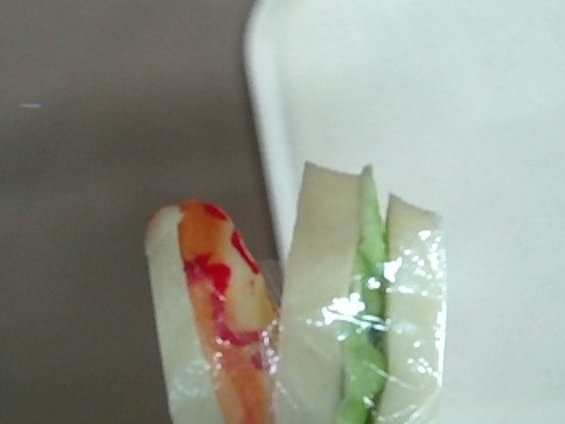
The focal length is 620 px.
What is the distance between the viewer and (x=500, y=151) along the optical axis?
0.254 metres

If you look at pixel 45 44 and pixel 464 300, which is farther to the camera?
pixel 464 300

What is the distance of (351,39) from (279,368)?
16.0 centimetres

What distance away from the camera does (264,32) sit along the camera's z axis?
0.244m

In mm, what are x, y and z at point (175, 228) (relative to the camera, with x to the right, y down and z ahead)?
(-21, 4, 133)

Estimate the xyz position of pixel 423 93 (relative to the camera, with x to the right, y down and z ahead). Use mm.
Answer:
(57, -47, 249)

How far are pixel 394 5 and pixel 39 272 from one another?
0.181m

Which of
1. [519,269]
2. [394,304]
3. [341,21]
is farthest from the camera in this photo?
[519,269]

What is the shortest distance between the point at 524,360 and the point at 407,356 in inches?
7.50

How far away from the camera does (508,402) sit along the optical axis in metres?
0.286

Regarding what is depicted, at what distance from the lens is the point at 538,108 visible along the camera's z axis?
24.8 cm

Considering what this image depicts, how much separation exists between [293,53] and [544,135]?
0.108 meters

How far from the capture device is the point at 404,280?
0.120m

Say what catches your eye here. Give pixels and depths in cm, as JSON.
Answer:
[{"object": "sandwich", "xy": [301, 357], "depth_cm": 11.8}]

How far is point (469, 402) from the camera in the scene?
0.286 metres

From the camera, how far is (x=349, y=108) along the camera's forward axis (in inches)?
9.89

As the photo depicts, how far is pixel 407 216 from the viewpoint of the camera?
0.128m

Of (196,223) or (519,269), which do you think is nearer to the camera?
(196,223)
